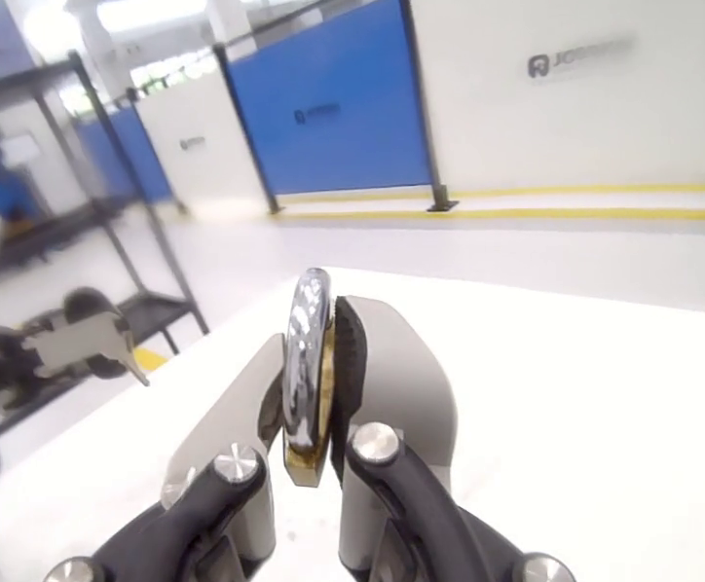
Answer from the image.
Operator: Guess how far point [656, 494] is from the lens. I need it in centimeters. Just the number.
Robot: 31
Operator: how far away is point [234, 210] from the camera in this shot
I need it in centimeters. Just the number.
Robot: 410
Operator: How far off is point [157, 441] from whoever took this picture? I need it in centimeters. Just the number.
Robot: 51
Operator: distance from point [656, 494] to point [147, 96]? I need it in centimeters. Just the number.
Robot: 443
